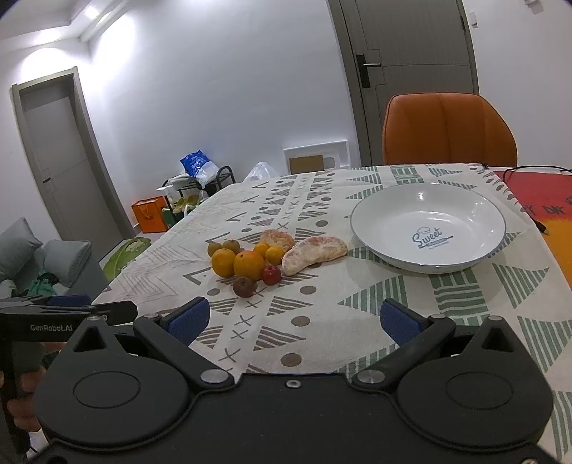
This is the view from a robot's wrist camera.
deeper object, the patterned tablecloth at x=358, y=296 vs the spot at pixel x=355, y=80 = spot at pixel x=355, y=80
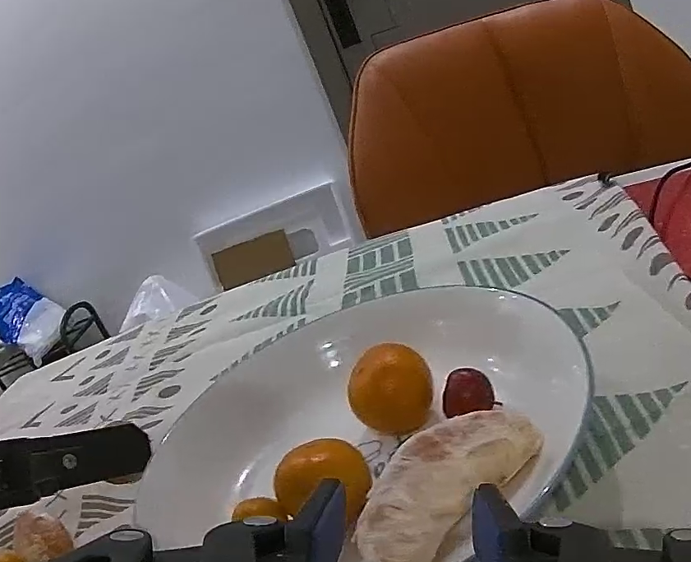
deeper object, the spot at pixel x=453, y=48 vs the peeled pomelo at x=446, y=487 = spot at pixel x=453, y=48
